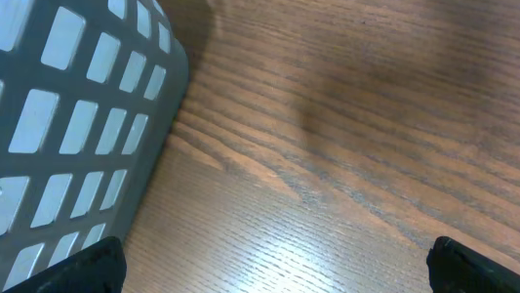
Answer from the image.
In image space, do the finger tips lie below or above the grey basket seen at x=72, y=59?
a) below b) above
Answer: a)
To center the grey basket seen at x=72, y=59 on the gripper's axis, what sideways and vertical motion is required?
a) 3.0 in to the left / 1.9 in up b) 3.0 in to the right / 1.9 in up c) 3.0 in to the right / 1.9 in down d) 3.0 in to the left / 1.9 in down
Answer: a)
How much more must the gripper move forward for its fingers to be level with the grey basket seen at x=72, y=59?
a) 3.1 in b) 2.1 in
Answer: b)
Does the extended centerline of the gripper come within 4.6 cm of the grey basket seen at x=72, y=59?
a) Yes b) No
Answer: b)
